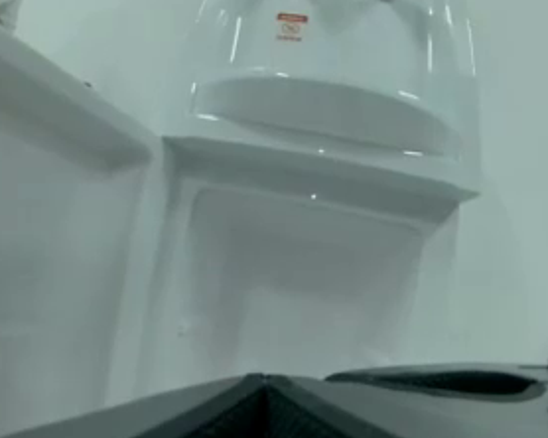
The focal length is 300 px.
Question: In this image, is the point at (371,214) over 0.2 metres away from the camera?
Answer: Yes.

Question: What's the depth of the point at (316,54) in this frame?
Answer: 29.9 centimetres from the camera.

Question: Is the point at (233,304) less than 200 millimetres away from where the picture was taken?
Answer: No.

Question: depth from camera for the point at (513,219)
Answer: I'd estimate 45.2 centimetres.

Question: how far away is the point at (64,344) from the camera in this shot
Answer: I'd estimate 20.3 centimetres.

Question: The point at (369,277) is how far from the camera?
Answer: Around 41.2 centimetres.

